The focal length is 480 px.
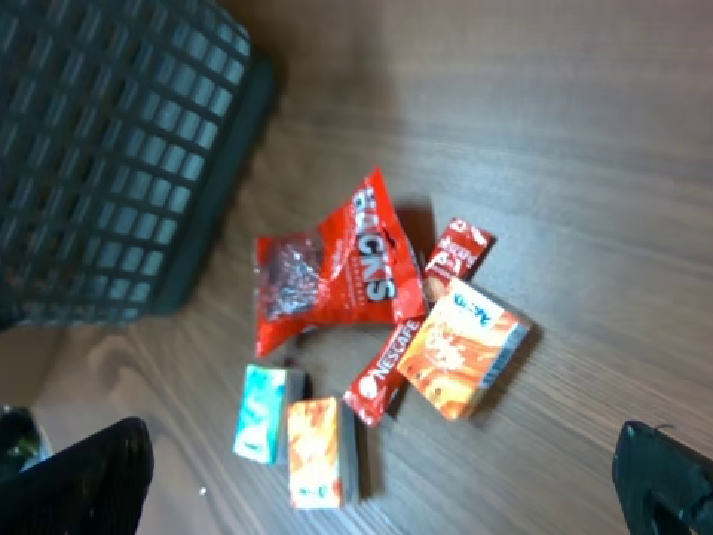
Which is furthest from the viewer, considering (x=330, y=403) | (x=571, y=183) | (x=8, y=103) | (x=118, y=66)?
(x=118, y=66)

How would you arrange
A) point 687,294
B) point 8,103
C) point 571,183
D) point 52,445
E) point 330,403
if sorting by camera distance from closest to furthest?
1. point 687,294
2. point 571,183
3. point 330,403
4. point 8,103
5. point 52,445

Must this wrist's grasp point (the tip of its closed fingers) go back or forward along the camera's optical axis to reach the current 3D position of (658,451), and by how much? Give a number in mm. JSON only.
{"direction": "back", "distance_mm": 17}

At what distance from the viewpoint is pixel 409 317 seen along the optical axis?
0.330 m

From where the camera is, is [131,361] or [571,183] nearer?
[571,183]

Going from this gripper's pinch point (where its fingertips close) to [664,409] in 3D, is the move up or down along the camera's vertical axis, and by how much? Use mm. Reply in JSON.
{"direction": "down", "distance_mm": 39}

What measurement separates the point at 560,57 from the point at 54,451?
2.511ft

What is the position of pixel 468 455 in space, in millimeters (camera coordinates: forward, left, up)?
(301, -71, -119)

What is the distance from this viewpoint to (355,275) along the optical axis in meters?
0.349

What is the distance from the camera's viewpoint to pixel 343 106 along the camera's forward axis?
452 millimetres

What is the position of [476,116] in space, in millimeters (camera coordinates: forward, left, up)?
(354, -90, 113)

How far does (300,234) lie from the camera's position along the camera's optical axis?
1.334ft

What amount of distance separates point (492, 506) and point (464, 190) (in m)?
0.209

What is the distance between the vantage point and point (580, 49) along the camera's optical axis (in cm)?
31.3

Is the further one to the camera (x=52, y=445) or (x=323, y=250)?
(x=52, y=445)

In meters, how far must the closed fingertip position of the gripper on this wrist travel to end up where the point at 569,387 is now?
0.215

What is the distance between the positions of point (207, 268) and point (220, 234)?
4.0 cm

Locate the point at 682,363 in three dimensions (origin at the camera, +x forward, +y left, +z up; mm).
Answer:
(237, -168, -49)

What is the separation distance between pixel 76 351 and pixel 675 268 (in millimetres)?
737

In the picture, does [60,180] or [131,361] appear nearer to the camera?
[60,180]

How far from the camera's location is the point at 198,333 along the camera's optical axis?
51.9 centimetres

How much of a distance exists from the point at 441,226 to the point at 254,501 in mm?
278

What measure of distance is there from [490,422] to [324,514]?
0.155 metres

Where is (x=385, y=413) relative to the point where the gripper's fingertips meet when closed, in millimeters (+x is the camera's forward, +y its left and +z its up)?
(252, -16, -71)

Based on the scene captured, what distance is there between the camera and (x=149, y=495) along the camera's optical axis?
51.1 centimetres

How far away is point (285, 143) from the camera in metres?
0.497

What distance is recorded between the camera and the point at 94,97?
413 millimetres
